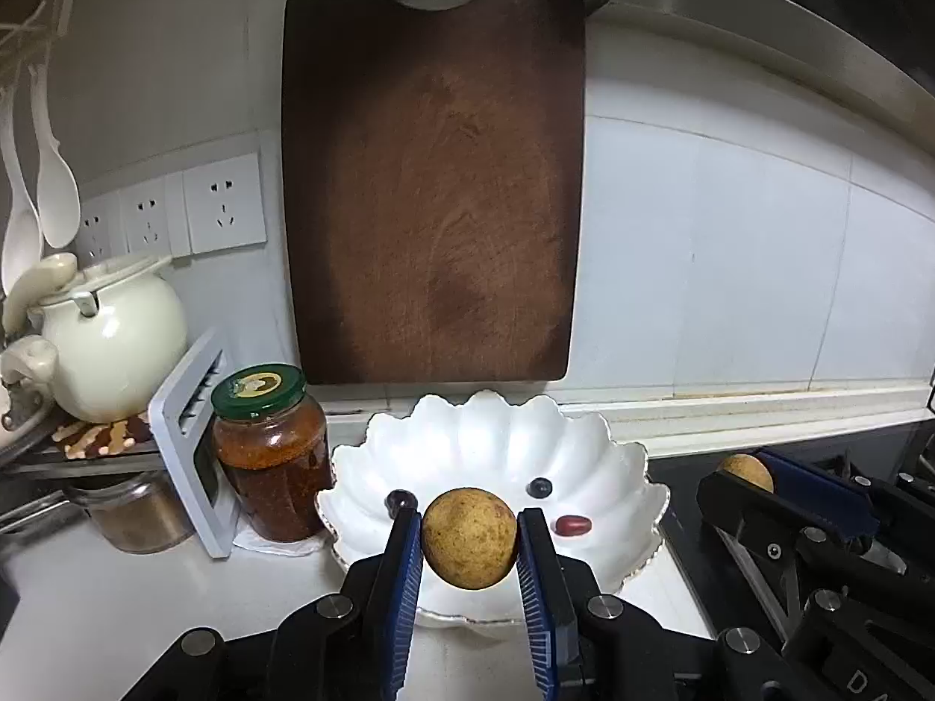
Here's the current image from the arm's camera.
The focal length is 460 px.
The width of the brown speckled fruit at x=467, y=538 is 0.023 m.
The brown speckled fruit at x=467, y=538 has a depth from the camera of 0.107 m.
Between the white scalloped ceramic bowl and the small red oval fruit at x=567, y=524, the one more in the foreground is the small red oval fruit.
